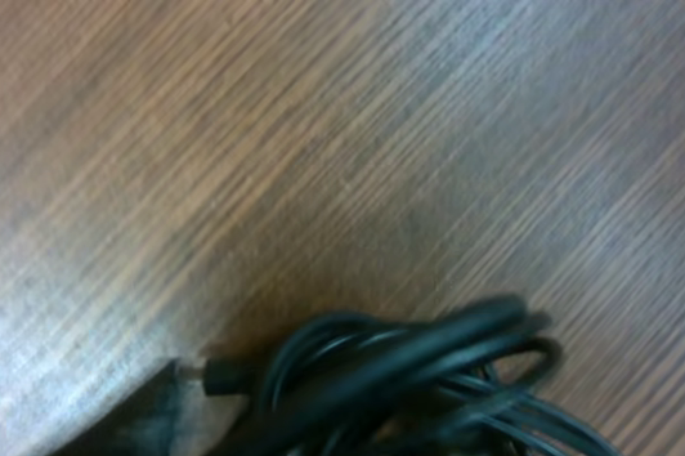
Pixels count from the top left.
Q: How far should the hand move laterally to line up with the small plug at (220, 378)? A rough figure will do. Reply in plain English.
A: Centering the tool tip on the small plug at (220, 378) calls for a sideways translation of 0.02 metres to the left.
